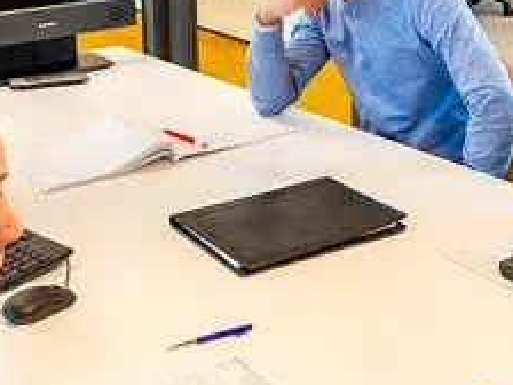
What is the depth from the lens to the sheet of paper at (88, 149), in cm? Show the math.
Edge pixels: (20, 177), (161, 133)
Actual size across the view ≈ 30.2 cm
Apparent size = sqrt((161 - 20)^2 + (177 - 133)^2) = 148 px
Focal length ≈ 1160 px
Distance = focal length * actual size / apparent size = 1160 * 30.2 / 148 = 236.7 cm
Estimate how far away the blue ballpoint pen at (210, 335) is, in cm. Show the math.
Edge pixels: (168, 348), (253, 327)
Actual size across the view ≈ 12.3 cm
Apparent size = sqrt((253 - 168)^2 + (348 - 327)^2) = 88 px
Distance = focal length * actual size / apparent size = 1160 * 12.3 / 88 = 162.1 cm
